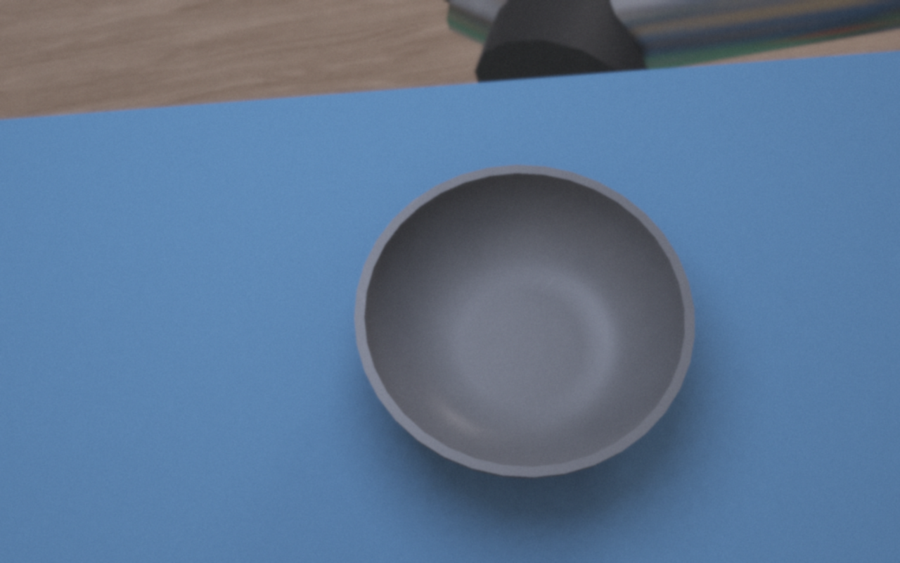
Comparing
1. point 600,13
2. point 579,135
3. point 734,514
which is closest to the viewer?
point 734,514

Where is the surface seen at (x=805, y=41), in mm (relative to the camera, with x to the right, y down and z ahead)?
(198, -133, 780)

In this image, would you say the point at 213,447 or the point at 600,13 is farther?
the point at 600,13

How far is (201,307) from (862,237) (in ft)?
0.714

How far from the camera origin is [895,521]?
0.422m

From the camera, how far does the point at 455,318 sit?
44.6cm

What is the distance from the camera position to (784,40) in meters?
0.780

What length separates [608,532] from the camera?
421 mm

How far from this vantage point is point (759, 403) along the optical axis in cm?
43.8

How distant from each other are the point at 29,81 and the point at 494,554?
65.48 inches

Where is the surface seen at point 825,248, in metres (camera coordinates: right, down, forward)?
(0.123, -0.011, 0.461)

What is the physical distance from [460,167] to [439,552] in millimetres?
132

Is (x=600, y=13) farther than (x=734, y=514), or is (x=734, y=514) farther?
(x=600, y=13)

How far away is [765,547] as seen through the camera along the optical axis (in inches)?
16.49

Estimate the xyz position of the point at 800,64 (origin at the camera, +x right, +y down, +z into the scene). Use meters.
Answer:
(0.123, -0.076, 0.492)

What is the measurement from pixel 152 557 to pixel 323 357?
0.263ft

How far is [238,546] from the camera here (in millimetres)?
418

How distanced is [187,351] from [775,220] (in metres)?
0.197

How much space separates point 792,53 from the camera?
6.410 ft

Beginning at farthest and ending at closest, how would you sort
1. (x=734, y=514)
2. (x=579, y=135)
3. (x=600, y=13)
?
(x=600, y=13)
(x=579, y=135)
(x=734, y=514)

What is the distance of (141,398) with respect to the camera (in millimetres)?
438

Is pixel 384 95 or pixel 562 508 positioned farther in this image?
pixel 384 95

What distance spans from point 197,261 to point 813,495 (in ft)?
0.683
